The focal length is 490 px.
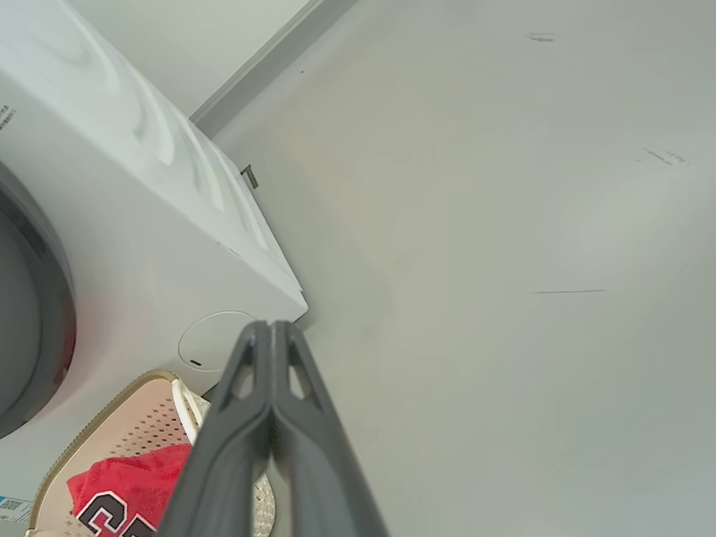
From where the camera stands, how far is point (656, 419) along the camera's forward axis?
0.420 metres

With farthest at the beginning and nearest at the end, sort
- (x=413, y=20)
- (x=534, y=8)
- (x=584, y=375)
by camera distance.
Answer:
1. (x=413, y=20)
2. (x=534, y=8)
3. (x=584, y=375)

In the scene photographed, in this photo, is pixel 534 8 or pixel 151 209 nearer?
pixel 151 209

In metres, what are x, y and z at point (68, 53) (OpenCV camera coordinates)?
(-0.300, -0.228, 0.481)

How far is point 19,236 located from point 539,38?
684mm

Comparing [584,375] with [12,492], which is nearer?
[584,375]

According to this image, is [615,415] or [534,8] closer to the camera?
[615,415]

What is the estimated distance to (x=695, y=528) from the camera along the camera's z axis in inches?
14.52

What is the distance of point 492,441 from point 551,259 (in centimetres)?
19.5

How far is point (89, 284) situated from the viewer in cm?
45.1

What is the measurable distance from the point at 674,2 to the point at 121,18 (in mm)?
812

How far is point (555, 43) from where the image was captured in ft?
2.340

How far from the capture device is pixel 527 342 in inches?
19.83

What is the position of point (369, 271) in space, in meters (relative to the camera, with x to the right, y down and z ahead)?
(0.011, 0.004, 0.653)

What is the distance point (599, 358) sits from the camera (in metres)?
0.466

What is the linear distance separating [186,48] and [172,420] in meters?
0.719

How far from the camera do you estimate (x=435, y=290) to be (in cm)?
58.7

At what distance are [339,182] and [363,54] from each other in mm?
300

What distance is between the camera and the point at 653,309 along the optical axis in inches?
18.54

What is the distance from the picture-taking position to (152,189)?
43.2 cm

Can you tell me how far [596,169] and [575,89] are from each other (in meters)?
0.130

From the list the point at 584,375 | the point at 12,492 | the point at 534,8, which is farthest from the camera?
the point at 534,8

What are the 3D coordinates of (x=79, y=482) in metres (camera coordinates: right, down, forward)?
(-0.286, 0.220, 0.437)
